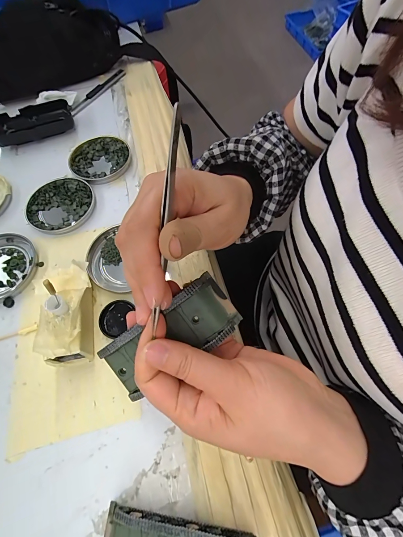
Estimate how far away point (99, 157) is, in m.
0.351
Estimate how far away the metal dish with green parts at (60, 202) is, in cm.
32.4
